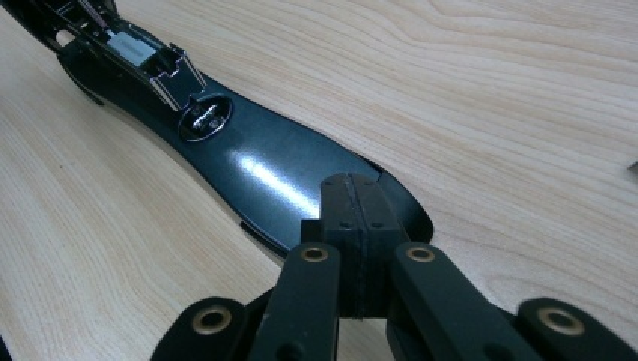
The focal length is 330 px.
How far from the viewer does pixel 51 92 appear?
0.694ft

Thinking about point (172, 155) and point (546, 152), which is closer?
point (546, 152)

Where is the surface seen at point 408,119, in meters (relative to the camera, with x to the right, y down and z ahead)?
(0.041, -0.028, 0.149)

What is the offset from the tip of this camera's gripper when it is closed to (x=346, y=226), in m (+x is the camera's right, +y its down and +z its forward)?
(-0.002, 0.004, -0.036)

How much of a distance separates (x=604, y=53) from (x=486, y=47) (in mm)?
49

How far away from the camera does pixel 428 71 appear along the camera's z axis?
16.1 centimetres

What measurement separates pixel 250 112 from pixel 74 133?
116mm

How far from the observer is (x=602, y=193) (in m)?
0.12

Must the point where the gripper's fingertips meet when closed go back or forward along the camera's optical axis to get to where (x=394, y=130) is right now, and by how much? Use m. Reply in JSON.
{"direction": "forward", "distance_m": 0.036}

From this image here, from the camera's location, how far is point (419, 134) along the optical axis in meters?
0.14

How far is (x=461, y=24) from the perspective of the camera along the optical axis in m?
0.17

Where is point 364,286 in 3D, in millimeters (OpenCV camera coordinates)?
(11, 25, 77)

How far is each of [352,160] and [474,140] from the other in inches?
2.31

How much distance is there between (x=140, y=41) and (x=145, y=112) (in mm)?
33

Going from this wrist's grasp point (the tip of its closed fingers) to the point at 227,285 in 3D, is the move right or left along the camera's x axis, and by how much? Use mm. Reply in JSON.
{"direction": "left", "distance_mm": 44}

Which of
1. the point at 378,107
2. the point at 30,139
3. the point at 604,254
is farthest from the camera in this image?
the point at 30,139

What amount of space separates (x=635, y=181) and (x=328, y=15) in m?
0.17

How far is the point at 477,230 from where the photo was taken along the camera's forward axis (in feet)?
0.39

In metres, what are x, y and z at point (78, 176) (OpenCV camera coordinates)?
(-0.125, -0.002, 0.170)

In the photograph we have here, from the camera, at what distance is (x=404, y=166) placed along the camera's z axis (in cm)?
13.8

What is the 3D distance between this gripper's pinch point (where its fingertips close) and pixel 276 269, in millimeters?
36

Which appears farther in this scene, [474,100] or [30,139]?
[30,139]

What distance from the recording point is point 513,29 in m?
0.16

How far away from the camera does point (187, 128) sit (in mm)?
150

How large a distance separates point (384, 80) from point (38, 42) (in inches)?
10.39

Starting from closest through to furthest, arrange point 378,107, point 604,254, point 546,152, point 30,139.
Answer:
point 604,254 < point 546,152 < point 378,107 < point 30,139

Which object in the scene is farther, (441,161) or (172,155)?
(172,155)
